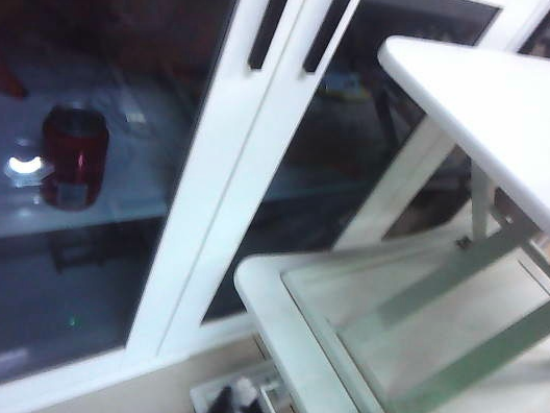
### Say the depth of the can at (73, 155). Answer in cm. Round it. Format: JSON
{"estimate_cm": 51}

### i need the depth for the table at (523, 120)
Answer in cm. Round it. Format: JSON
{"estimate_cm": 47}

### I'm wondering how far the point at (135, 128) is from the table at (523, 120). Answer in cm. Round it. Format: JSON
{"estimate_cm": 41}

### does the point at (241, 232) exceed 30 cm in distance from the camera
Format: JSON
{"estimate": true}

### what is distance of the point at (135, 128) to the camera
Answer in cm. Round it. Format: JSON
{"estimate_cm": 53}

### Estimate how far from the lens the point at (342, 302) is. Answer in cm. Round it. Format: JSON
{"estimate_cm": 75}

### Distance of the point at (272, 118) from the lens, in cm? Round it. Format: JSON
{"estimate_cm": 57}

### For the point at (505, 270) and the point at (369, 37), which is farther from the camera? Format: JSON
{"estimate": "point at (505, 270)"}

